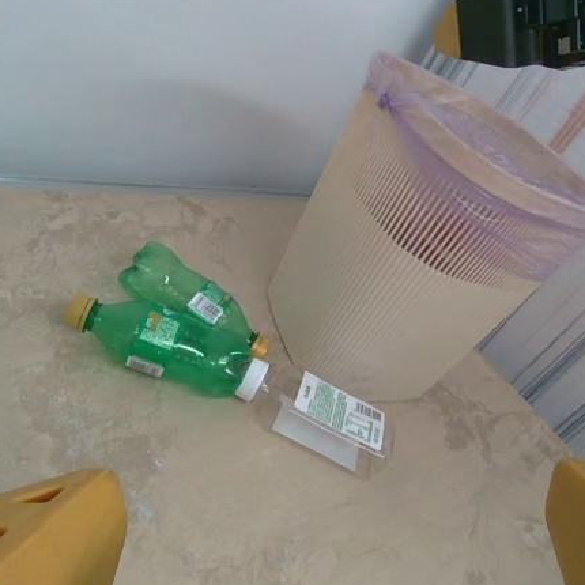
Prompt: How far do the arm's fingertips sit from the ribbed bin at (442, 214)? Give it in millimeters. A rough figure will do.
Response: 370 mm.

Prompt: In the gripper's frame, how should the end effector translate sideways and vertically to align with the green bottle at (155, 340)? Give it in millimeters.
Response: Move the gripper 147 mm left and 160 mm down.

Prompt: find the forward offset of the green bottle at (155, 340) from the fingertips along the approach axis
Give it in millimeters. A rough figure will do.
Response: Around 313 mm to go.

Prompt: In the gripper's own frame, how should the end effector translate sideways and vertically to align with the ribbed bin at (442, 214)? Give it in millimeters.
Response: To center the ribbed bin at (442, 214) on the tool axis, the gripper moves 92 mm right and 61 mm down.

